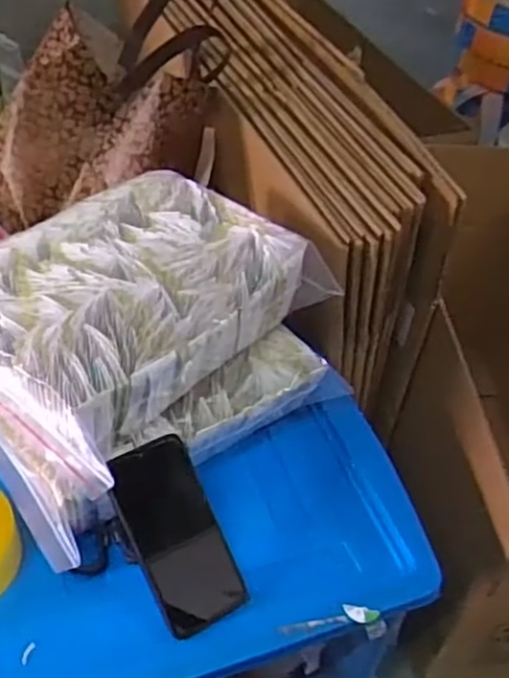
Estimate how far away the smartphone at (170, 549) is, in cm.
61.2
